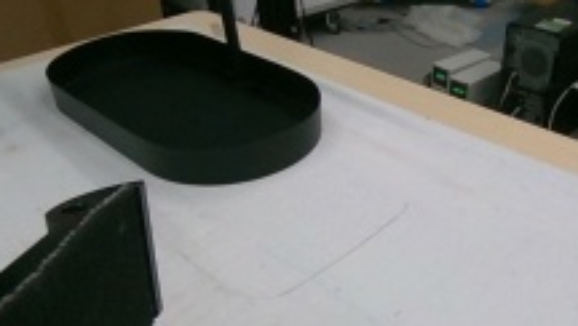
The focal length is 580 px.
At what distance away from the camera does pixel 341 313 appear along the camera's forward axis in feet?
1.02

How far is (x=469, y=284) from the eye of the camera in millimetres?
318

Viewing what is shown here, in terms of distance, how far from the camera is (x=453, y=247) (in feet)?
1.14

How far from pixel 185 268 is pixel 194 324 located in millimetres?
47

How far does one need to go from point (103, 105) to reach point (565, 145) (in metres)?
0.41

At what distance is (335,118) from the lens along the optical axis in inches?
19.83

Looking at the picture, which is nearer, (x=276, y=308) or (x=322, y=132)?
(x=276, y=308)

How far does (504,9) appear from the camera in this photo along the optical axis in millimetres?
2745

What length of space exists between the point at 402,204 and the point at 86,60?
38.5 cm

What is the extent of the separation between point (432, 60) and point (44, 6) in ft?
4.55

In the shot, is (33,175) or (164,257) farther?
(33,175)

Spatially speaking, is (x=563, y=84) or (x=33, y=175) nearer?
(x=33, y=175)

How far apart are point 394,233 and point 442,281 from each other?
5.2 centimetres

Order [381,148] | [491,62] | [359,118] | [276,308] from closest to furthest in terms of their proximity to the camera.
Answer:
[276,308]
[381,148]
[359,118]
[491,62]

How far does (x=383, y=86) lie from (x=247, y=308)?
338 millimetres

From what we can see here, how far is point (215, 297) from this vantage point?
33.0cm

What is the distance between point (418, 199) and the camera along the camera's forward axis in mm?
393

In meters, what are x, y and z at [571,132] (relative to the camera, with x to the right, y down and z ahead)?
(0.852, -0.094, 1.662)

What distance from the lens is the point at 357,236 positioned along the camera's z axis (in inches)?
14.38

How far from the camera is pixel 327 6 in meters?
2.63

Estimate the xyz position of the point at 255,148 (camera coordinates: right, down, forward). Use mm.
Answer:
(-22, -10, 416)

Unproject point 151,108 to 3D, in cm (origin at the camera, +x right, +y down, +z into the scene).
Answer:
(-12.2, -4.9, 54.8)

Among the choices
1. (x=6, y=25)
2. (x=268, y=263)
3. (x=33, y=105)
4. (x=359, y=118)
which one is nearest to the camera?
(x=268, y=263)
